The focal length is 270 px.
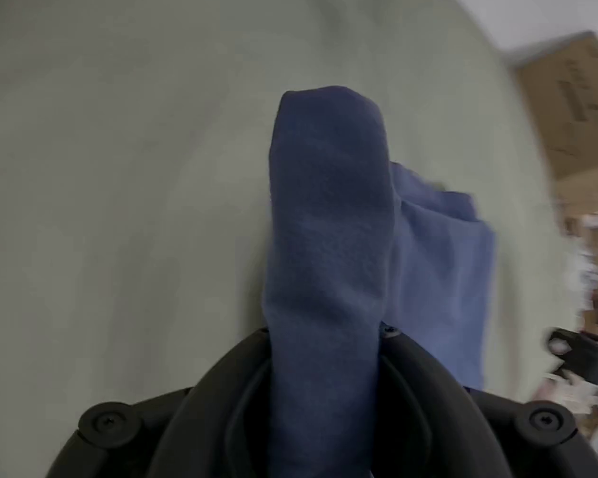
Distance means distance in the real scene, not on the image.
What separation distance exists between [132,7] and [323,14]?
0.554 feet

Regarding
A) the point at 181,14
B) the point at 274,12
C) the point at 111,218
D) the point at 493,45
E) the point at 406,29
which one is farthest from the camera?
the point at 493,45

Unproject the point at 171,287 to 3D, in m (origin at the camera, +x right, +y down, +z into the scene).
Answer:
(-0.060, 0.024, 0.119)

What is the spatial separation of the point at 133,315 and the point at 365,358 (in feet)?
0.332

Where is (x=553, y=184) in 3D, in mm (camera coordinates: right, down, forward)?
(894, -166, 651)

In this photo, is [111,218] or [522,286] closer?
[111,218]

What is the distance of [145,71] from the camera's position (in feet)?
0.391

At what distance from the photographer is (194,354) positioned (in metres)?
0.119

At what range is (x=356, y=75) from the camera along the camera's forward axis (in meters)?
0.198

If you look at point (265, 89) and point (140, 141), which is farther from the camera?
point (265, 89)

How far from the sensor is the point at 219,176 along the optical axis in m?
0.136

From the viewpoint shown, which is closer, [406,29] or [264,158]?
[264,158]

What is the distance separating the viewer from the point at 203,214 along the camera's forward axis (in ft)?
0.428

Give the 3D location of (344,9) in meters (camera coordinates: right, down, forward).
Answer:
(0.041, -0.237, 0.210)

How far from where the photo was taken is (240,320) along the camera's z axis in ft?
0.433

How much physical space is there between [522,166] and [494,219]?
27.4 centimetres

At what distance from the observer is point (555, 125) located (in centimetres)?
65.3

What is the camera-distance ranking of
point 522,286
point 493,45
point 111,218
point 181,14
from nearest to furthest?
point 111,218, point 181,14, point 522,286, point 493,45

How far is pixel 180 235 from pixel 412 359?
11.1 cm

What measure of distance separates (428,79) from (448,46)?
185 millimetres

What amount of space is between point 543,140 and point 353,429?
1192 mm

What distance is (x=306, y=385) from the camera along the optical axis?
0.248ft

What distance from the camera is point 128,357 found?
0.344 ft
